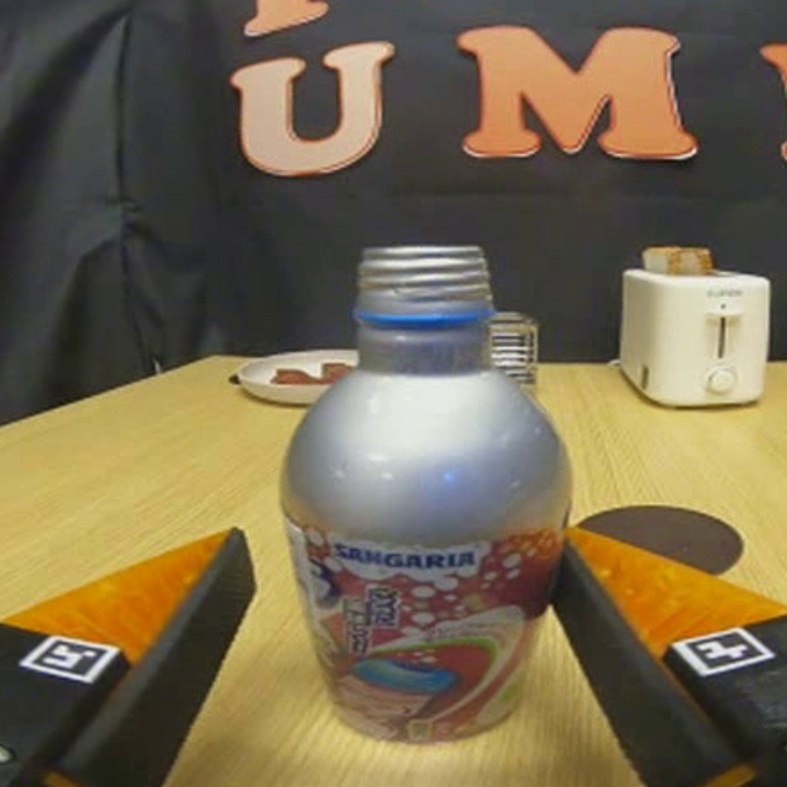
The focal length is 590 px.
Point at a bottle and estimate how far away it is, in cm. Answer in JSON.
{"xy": [423, 458], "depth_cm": 11.4}
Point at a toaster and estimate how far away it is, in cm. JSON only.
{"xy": [693, 319], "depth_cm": 46.0}
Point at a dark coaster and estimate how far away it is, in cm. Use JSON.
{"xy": [669, 530], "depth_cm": 26.3}
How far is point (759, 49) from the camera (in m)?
0.57
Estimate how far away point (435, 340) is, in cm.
12.2
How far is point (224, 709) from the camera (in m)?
0.16
